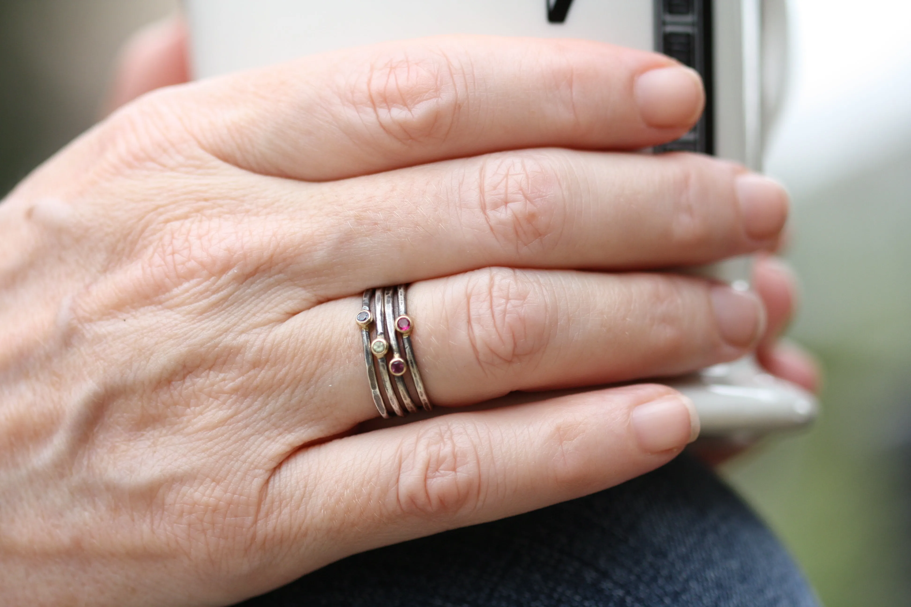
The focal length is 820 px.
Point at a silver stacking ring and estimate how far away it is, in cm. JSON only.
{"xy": [385, 344], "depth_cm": 12.0}
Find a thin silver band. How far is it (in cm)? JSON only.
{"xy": [371, 358], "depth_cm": 12.1}
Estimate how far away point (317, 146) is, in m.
0.128
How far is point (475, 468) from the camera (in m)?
0.121
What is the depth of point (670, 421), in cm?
12.2
